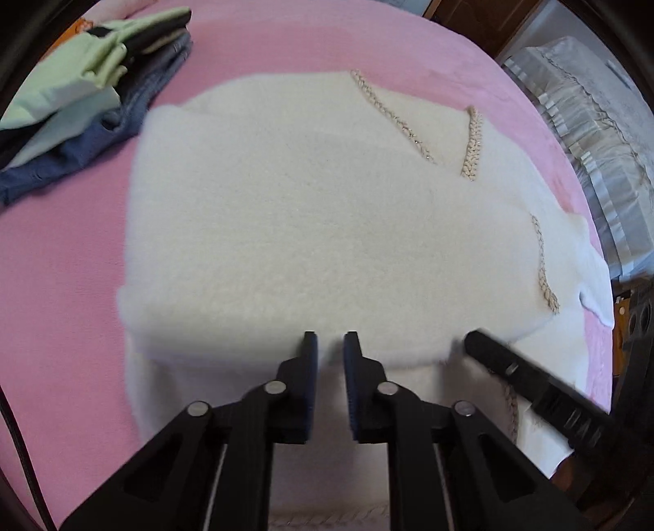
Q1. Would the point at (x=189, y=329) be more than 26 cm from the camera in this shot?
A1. No.

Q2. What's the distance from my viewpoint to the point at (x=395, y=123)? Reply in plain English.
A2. The camera sees the point at (x=395, y=123) at a depth of 23.5 cm.

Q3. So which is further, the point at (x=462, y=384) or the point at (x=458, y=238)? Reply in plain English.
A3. Comparing the point at (x=458, y=238) and the point at (x=462, y=384), the more distant object is the point at (x=458, y=238).

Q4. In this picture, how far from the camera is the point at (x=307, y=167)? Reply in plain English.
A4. In this image, the depth of the point at (x=307, y=167) is roughly 18.6 cm.

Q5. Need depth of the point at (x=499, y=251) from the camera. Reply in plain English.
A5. From the lens, the point at (x=499, y=251) is about 22.0 cm away.

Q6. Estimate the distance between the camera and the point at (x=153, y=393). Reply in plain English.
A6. The camera's distance to the point at (x=153, y=393) comes out to 12.3 cm.

